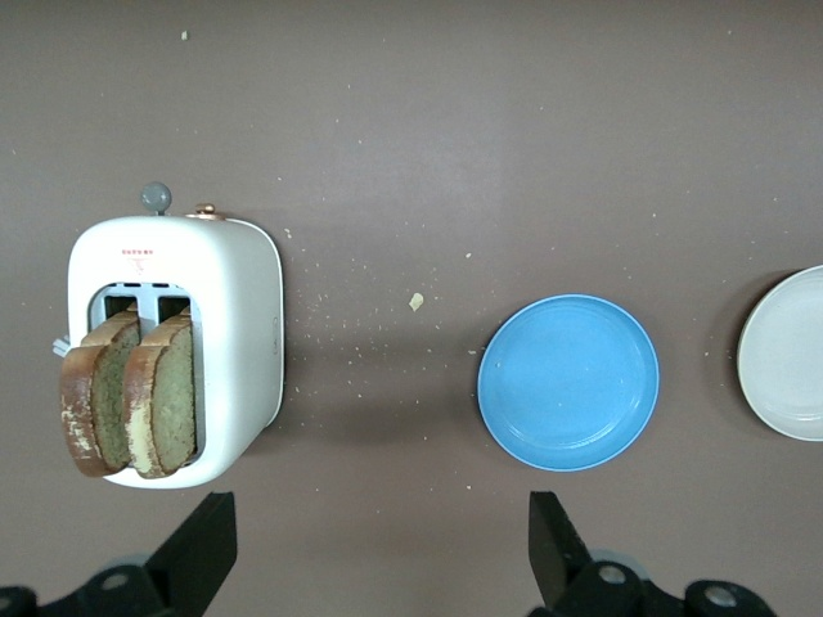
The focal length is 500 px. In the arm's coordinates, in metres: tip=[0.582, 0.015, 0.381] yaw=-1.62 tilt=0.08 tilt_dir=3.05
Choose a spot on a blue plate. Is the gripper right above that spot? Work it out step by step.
Blue plate: pixel (570, 375)
Where the gripper would land: (407, 312)
Error right in the image ≈ 0.180 m
Error up in the image ≈ -0.075 m
Image right, in the arm's axes = (cos(yaw), sin(yaw)) = (cos(-1.62), sin(-1.62)) = (-0.049, -0.999)
Image up, in the arm's axes = (-sin(yaw), cos(yaw)) = (0.999, -0.049)
Move = error right × image right + error up × image up = 0.180 × (-0.049, -0.999) + (-0.075) × (0.999, -0.049) = (-0.084, -0.176) m
Goal = tip + move = (0.582, 0.015) + (-0.084, -0.176) = (0.498, -0.161) m
Distance to move = √((-0.084)² + (-0.176)²) = 0.195 m
Lined up (within 0.02 m)? 0.195 ≥ 0.02, so no
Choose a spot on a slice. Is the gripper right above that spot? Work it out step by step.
Slice: pixel (93, 365)
Where the gripper would land: (407, 312)
Error right in the image ≈ -0.203 m
Error up in the image ≈ 0.005 m (measured in the arm's xy plane; from this camera angle, the point appears below the landing spot)
Image right, in the arm's axes = (cos(yaw), sin(yaw)) = (cos(-1.62), sin(-1.62)) = (-0.049, -0.999)
Image up, in the arm's axes = (-sin(yaw), cos(yaw)) = (0.999, -0.049)
Move = error right × image right + error up × image up = -0.203 × (-0.049, -0.999) + 0.005 × (0.999, -0.049) = (0.015, 0.203) m
Goal = tip + move = (0.582, 0.015) + (0.015, 0.203) = (0.597, 0.218) m
Distance to move = √(0.015² + 0.203²) = 0.204 m
Lined up (within 0.02 m)? 0.204 ≥ 0.02, so no
